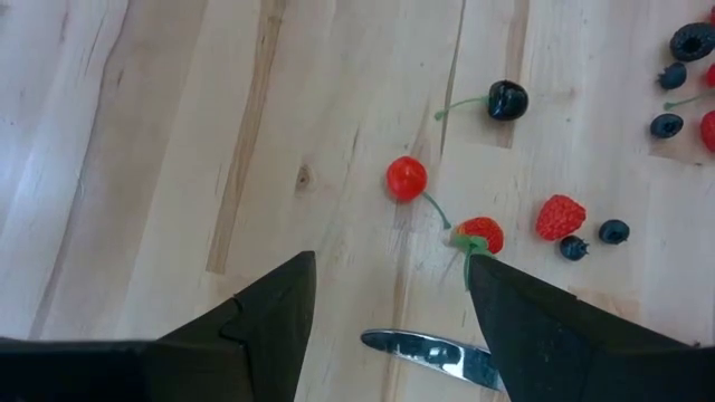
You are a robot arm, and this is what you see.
- the small strawberry at (482, 231) depth from viewpoint: 20.9 cm
- distance between the red cherry at (407, 178) and the small strawberry at (482, 231): 5.3 cm
- the raspberry at (560, 218) z-depth: 20.8 cm
- camera range to the knife at (430, 352): 21.0 cm
- depth at the red cherry at (407, 178): 21.0 cm
- distance from camera to the black cherry at (507, 101): 21.8 cm
- the surface at (270, 155) depth (from camera): 23.0 cm
- closer one (the surface at (503, 319), the surface at (554, 66)): The surface at (503, 319)
